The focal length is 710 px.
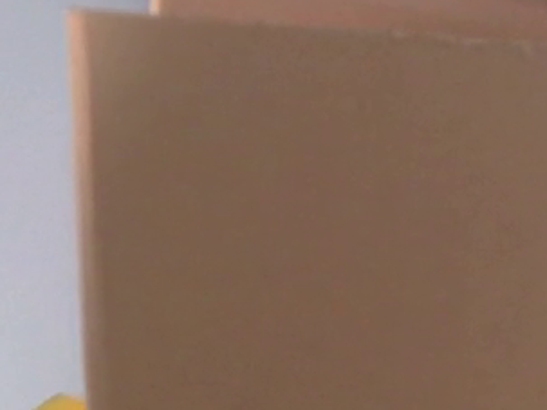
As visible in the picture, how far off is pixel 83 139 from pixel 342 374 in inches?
0.98

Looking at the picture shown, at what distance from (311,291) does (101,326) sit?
0.01m

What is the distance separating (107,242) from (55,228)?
0.70 m

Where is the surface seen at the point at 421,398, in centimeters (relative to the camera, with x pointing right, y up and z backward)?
(1.2, -1.5, -5.4)

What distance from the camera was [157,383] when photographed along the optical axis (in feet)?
0.17

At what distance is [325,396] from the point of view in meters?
0.05

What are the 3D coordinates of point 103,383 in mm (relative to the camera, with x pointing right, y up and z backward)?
(-12, -13, -52)

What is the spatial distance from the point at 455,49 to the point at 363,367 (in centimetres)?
2.4

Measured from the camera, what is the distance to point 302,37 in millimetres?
49

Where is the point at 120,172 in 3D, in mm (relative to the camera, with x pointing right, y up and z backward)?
(-10, 2, -50)

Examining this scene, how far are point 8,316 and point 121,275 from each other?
70.3cm

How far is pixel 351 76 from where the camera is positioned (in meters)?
0.05

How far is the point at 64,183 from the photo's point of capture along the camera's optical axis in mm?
734

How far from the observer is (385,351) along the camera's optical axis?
2.09 inches

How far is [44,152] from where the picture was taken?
734 millimetres

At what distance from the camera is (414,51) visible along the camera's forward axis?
0.05 metres

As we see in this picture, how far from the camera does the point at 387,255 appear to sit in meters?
0.05

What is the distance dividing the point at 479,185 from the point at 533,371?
16 millimetres
